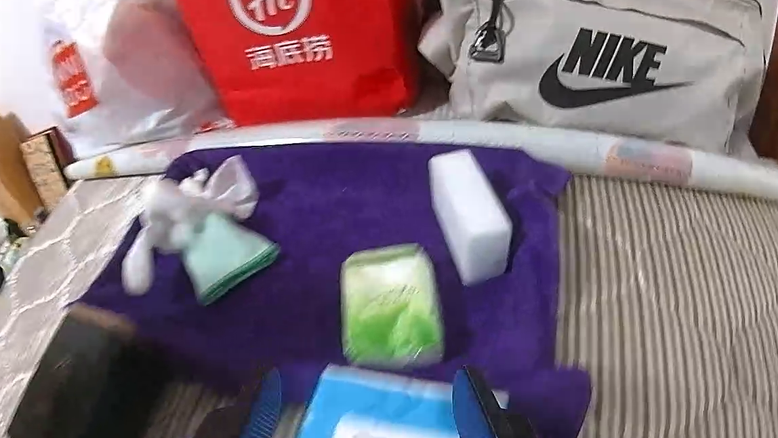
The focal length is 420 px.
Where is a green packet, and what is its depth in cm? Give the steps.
Location: (392, 314)
Opposite edges: (340, 317), (438, 301)
Span in the image = √((438 - 340)² + (317 - 301)²) = 99 px
Actual span ≈ 5.9 cm
Depth = focal length × actual span / span in the image = 420 × 5.9 / 99 = 25.0 cm
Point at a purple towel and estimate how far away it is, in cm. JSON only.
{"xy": [318, 239], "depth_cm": 32.8}
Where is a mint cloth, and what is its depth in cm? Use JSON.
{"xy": [226, 256], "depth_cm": 30.9}
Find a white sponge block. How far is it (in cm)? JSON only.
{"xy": [470, 215], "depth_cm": 24.8}
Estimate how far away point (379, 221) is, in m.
0.327
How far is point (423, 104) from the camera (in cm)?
42.8
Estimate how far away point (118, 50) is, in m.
0.358
